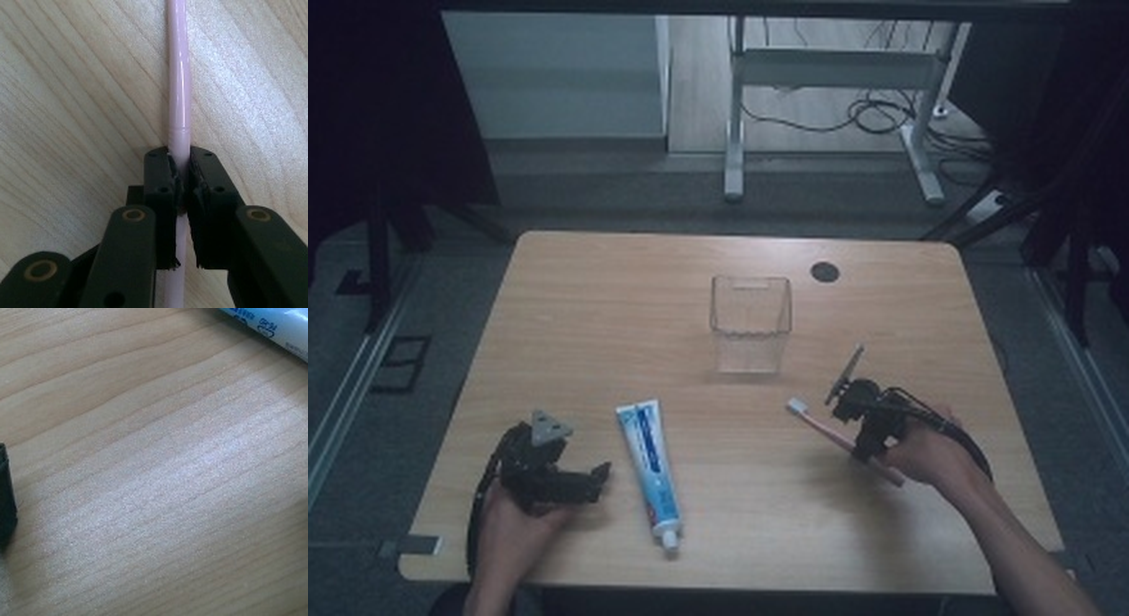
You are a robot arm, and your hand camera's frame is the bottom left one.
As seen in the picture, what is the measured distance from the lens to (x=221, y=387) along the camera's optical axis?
11.9 centimetres

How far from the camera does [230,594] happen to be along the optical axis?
92 mm

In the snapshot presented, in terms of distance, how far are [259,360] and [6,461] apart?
0.321 ft

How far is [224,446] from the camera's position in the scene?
4.32 inches

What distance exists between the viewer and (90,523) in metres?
0.098

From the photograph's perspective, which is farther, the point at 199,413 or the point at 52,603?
the point at 199,413

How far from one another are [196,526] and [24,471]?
0.189 ft

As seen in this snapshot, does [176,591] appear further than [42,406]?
No

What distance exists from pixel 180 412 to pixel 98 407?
0.029 m

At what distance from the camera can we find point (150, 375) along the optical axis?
0.119 meters

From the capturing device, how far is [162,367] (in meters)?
0.121

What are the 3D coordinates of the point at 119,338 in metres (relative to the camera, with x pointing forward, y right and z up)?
(0.125, -0.014, 0.049)

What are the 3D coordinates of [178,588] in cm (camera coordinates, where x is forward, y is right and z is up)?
(9.2, 0.7, -3.6)

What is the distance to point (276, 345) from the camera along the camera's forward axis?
127 millimetres

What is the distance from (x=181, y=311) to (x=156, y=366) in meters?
0.030

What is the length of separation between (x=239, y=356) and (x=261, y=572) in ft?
0.261

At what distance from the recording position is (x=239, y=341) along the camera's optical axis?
0.418ft

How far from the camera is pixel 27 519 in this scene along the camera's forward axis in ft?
0.319

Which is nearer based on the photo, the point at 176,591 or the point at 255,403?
the point at 176,591

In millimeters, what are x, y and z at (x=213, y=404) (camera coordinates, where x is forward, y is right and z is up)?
(116, 21, 20)

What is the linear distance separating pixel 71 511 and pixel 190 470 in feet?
0.131
